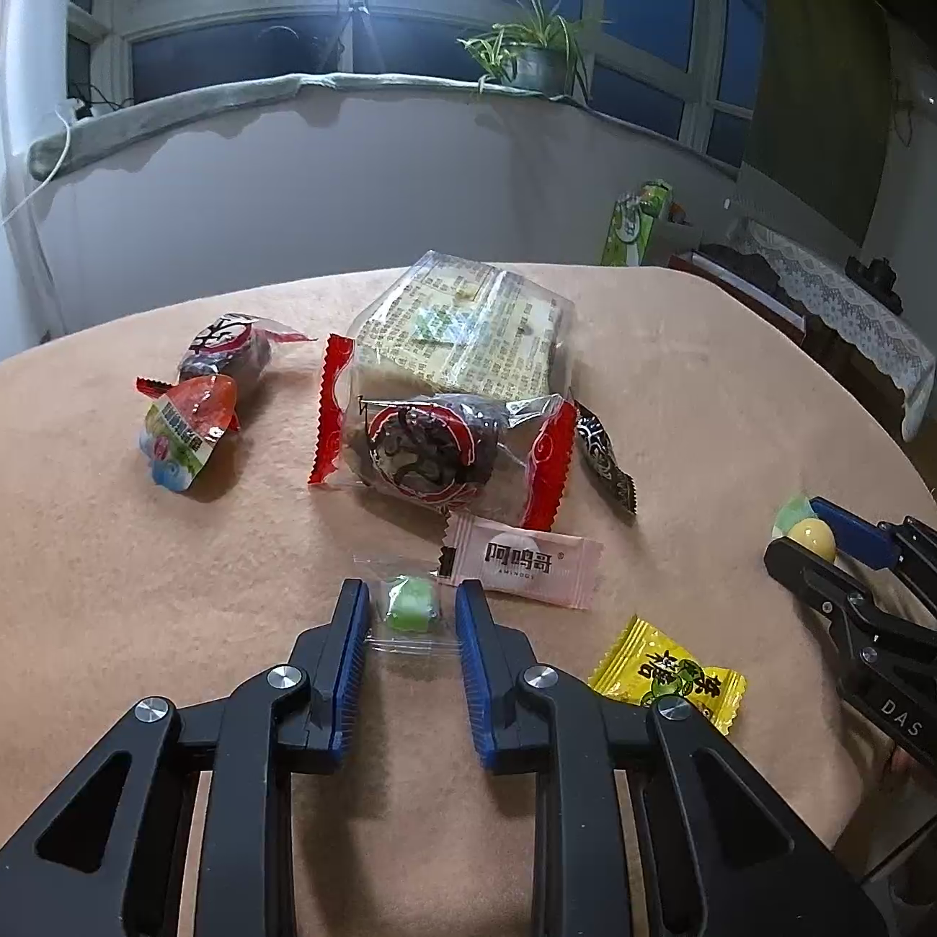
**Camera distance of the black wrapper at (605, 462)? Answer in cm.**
Depth: 15.3 centimetres.

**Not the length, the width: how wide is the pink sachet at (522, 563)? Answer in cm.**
Around 2.0 centimetres across.

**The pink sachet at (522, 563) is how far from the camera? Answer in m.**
It's about 0.127 metres away.

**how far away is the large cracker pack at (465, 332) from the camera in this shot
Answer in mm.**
Depth: 171 millimetres.

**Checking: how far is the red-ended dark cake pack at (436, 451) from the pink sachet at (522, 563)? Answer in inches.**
1.7 inches

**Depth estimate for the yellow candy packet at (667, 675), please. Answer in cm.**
Roughly 10.3 centimetres.

